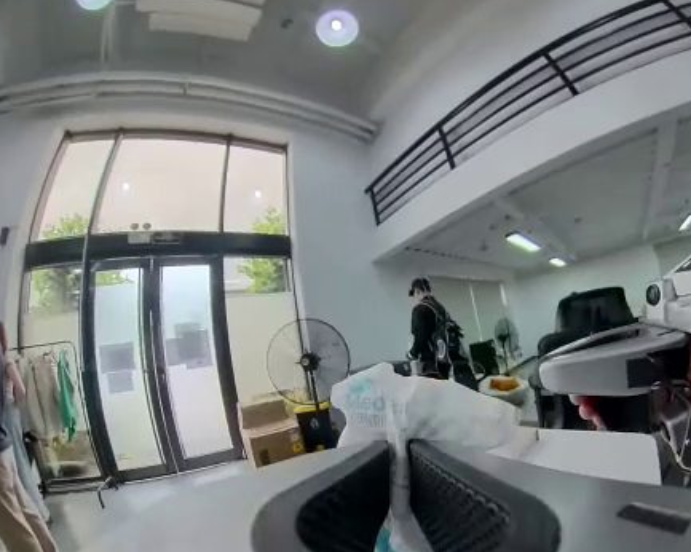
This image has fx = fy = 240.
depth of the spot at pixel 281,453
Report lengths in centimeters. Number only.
188

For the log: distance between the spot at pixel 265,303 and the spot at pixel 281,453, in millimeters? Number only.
1865

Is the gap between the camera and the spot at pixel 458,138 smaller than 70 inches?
no

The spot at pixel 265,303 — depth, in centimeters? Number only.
320

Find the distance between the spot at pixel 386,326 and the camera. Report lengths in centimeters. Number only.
370

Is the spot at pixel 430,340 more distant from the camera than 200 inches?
no

